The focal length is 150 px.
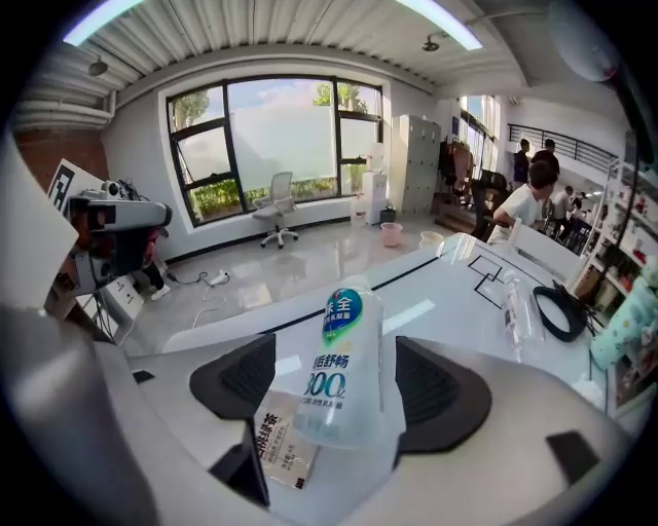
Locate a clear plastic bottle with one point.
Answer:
(344, 361)

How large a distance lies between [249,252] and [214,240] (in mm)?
716

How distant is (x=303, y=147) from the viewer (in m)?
2.181

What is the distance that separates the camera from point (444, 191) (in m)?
3.110

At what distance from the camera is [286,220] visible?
238.7 centimetres

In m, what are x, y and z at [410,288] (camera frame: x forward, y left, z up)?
(0.251, -0.136, -0.047)

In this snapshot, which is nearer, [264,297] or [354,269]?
[264,297]

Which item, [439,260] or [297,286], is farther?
[297,286]

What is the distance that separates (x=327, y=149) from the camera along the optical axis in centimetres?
232.4

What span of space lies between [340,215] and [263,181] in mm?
1427

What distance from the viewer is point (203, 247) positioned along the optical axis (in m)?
2.027

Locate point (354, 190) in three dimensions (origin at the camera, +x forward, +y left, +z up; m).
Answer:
(2.895, -0.430, 1.401)

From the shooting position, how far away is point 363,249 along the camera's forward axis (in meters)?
1.923

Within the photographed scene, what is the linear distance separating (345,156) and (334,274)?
7.386 ft

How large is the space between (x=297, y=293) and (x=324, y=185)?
2.128 meters

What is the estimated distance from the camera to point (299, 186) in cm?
250.2

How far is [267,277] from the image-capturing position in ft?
5.016

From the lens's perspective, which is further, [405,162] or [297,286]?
[405,162]

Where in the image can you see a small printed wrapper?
(280, 447)
